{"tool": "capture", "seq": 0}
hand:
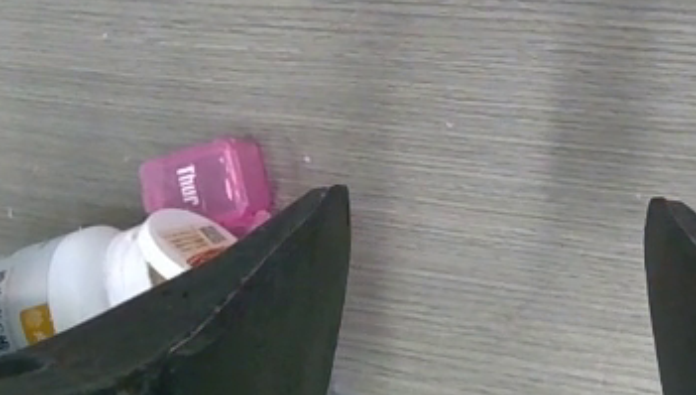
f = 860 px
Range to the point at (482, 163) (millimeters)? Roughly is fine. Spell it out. two hundred ninety-eight millimetres
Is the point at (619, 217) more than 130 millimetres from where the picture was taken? yes
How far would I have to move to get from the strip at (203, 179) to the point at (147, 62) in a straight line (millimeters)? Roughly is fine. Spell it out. sixty-two millimetres
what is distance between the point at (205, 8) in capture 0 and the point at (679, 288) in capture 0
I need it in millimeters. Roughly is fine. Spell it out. two hundred fifty-eight millimetres
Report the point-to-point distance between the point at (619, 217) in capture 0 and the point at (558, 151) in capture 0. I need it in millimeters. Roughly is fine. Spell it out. thirty millimetres
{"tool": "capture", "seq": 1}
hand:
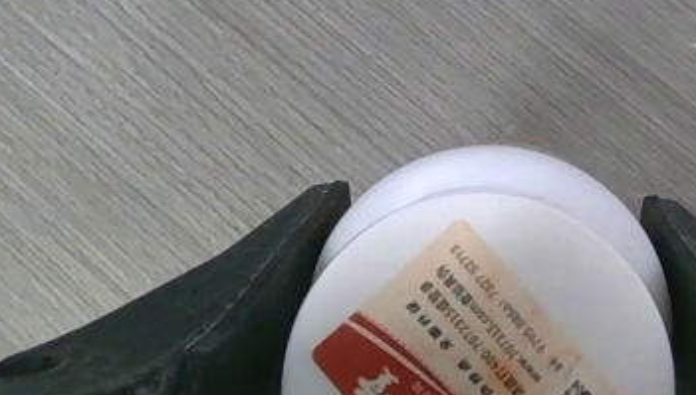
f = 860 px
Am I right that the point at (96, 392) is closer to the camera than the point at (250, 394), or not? yes
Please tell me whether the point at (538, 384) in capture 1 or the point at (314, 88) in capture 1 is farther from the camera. the point at (314, 88) in capture 1
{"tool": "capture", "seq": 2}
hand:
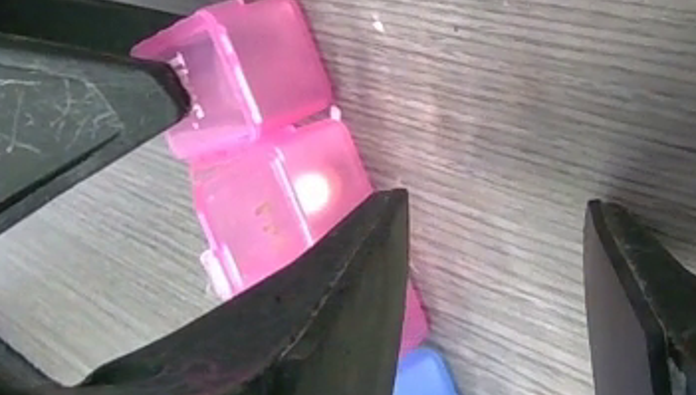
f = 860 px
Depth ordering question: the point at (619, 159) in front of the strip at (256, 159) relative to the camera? yes
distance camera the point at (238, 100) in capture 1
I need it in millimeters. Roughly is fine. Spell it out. two hundred eighty-four millimetres
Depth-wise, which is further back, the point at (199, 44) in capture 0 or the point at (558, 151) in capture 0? the point at (199, 44) in capture 0
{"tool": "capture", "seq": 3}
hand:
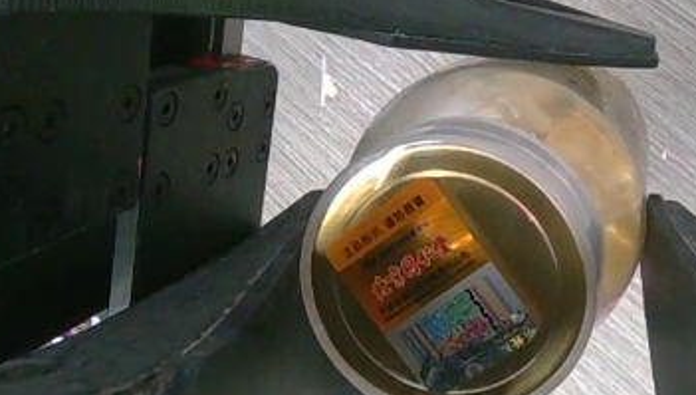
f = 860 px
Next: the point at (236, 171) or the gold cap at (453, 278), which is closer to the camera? the gold cap at (453, 278)
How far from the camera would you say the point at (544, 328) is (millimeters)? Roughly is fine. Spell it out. one hundred ten millimetres
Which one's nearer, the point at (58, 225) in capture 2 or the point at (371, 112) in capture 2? the point at (371, 112) in capture 2
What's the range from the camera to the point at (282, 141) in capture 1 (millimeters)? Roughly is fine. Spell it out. two hundred eighty millimetres
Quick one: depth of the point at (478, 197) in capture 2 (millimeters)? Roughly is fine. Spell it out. one hundred seventy millimetres
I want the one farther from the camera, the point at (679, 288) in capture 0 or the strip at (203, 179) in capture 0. the strip at (203, 179) in capture 0
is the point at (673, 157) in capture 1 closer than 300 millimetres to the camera yes
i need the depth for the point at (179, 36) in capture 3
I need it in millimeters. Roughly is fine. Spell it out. one hundred sixty-five millimetres
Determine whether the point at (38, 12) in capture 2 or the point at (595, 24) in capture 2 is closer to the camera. the point at (595, 24) in capture 2
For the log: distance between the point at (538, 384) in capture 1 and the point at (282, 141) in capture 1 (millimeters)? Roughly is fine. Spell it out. two hundred three millimetres
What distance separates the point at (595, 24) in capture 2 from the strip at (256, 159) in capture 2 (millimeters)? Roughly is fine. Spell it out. eighty-three millimetres
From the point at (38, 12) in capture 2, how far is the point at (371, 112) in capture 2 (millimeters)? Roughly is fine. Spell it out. eighty-six millimetres
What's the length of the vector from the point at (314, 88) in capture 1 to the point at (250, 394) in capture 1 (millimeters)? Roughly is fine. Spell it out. one hundred eighty-five millimetres
